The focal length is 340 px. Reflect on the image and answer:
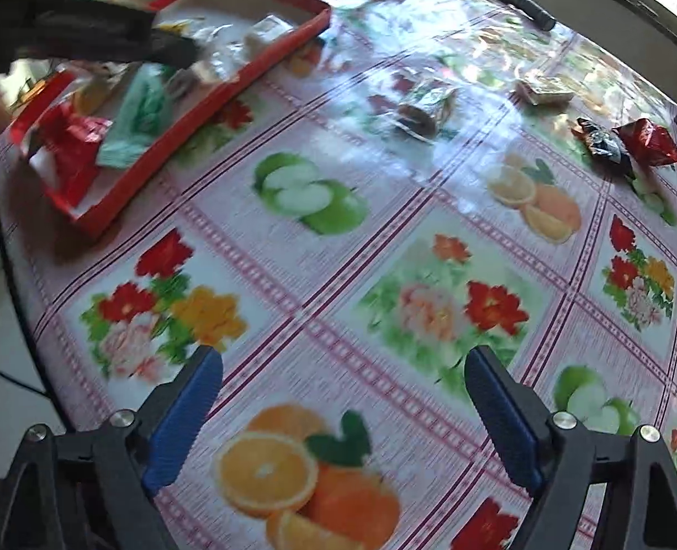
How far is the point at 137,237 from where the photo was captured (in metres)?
0.20

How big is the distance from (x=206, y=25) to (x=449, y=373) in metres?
0.38

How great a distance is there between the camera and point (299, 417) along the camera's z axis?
154 mm

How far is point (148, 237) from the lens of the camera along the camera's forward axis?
0.20m

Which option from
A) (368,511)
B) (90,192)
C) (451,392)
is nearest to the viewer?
(368,511)

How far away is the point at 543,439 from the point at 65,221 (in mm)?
301

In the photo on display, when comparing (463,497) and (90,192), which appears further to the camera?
(90,192)

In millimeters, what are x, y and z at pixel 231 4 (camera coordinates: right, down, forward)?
(-120, -297, 273)

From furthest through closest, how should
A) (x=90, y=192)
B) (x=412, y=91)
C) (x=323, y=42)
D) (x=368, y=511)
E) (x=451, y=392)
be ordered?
(x=323, y=42)
(x=412, y=91)
(x=90, y=192)
(x=451, y=392)
(x=368, y=511)

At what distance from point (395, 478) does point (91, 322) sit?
0.19 meters

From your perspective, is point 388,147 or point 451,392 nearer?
point 451,392

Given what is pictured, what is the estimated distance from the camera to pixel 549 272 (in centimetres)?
19.3

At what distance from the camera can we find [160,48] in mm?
116

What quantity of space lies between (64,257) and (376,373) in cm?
22.3

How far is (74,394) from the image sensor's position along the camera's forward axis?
5.71 inches

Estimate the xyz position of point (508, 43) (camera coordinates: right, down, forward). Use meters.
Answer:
(0.233, -0.315, 0.342)

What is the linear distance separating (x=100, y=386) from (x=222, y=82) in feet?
0.71

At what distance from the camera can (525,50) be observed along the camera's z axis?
1.111 feet

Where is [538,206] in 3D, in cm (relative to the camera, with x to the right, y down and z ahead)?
(14.8, -4.9, 21.6)

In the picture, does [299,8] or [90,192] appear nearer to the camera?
[90,192]

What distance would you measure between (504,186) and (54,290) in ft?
1.08

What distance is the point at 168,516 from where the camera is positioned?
0.12 m

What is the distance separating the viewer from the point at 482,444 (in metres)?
0.15
